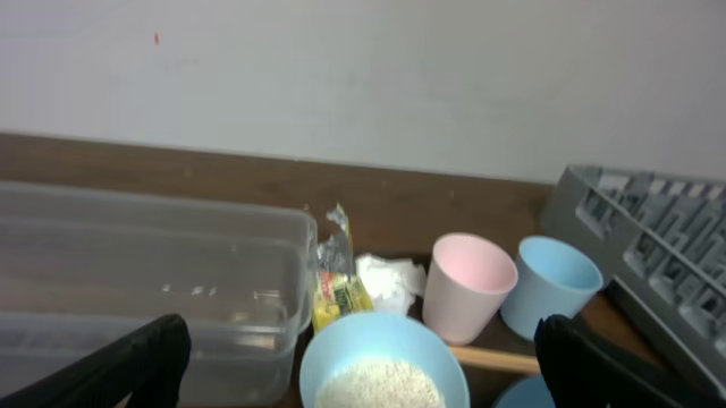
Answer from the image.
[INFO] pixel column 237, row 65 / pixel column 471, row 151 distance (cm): 41.2
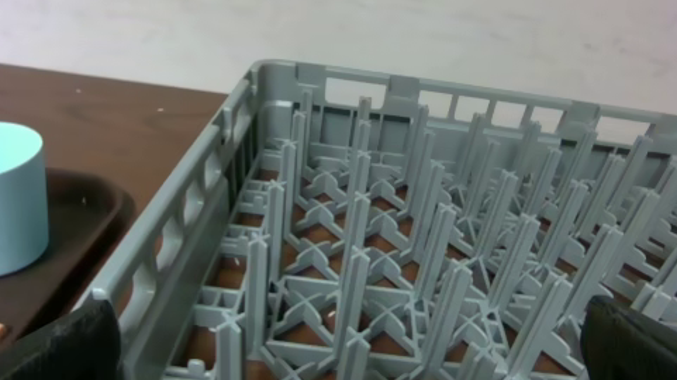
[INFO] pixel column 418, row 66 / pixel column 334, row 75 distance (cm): 17.5
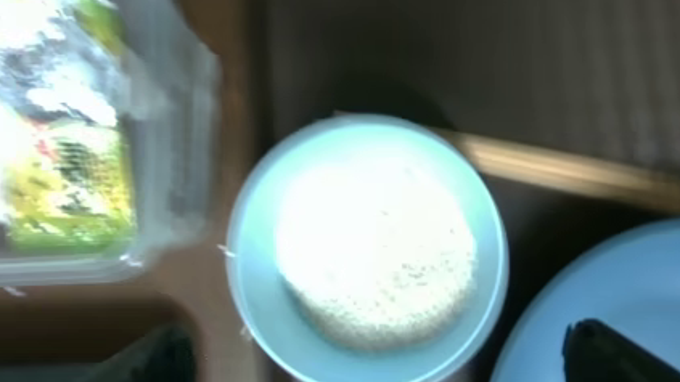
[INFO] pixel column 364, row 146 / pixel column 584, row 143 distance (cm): 12.1
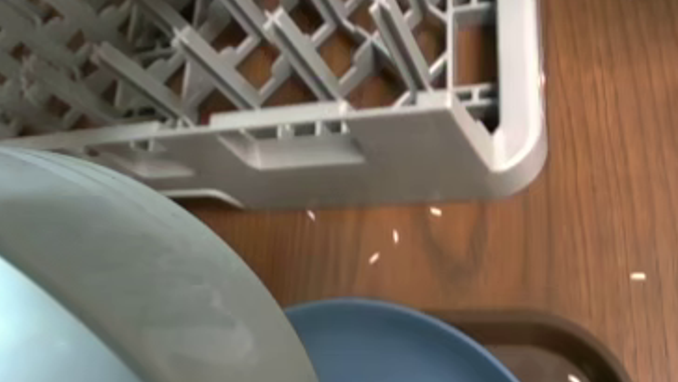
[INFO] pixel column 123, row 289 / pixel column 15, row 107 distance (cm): 40.2
